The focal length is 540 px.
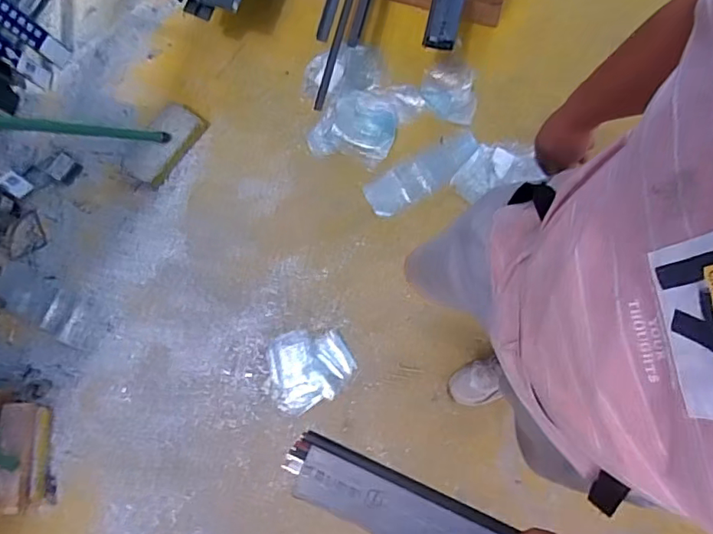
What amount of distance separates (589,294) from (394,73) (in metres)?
1.362

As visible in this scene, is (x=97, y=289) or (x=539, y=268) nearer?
(x=539, y=268)

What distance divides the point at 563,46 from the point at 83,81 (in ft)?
4.830

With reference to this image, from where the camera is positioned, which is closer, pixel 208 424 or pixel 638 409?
pixel 638 409

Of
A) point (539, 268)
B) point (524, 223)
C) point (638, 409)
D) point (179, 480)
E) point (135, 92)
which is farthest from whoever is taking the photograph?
point (135, 92)

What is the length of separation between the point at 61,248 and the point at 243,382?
652mm

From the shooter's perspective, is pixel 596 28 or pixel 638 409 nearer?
pixel 638 409

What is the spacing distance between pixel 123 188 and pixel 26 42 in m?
0.468

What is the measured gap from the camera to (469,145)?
1525 millimetres

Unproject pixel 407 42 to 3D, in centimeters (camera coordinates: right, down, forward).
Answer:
(15.6, -67.6, 161.2)

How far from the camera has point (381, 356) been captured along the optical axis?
146.5 cm

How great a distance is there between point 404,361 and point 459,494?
14.38 inches

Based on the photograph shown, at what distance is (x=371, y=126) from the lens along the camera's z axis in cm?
157.0

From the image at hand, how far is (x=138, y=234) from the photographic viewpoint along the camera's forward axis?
1589 millimetres

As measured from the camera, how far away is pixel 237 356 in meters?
1.511

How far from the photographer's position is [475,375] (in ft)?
4.485

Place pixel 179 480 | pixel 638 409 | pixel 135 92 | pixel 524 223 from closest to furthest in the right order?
pixel 638 409
pixel 524 223
pixel 179 480
pixel 135 92

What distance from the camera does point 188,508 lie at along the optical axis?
1.462m

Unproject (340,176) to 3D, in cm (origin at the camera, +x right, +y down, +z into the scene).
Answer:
(-4.5, -26.5, 158.0)

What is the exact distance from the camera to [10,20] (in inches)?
59.59

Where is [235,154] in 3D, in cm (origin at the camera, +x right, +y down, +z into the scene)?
(-34.7, -32.4, 158.7)

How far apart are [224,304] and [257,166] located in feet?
1.335

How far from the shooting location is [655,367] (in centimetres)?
32.0
